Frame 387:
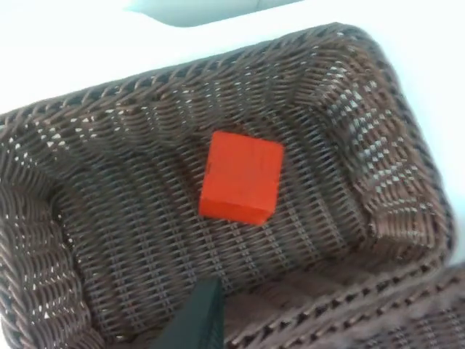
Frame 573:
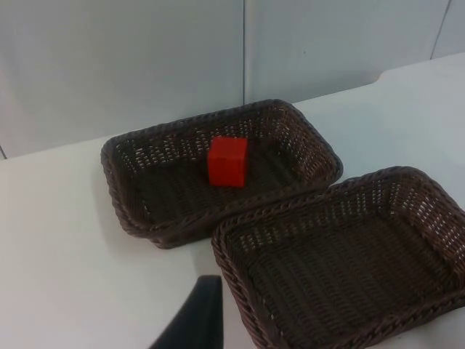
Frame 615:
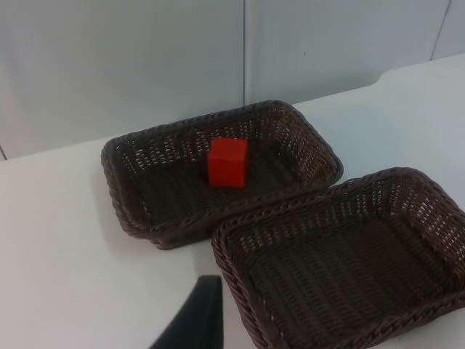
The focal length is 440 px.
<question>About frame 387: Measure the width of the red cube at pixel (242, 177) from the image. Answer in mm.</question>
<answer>49 millimeters</answer>
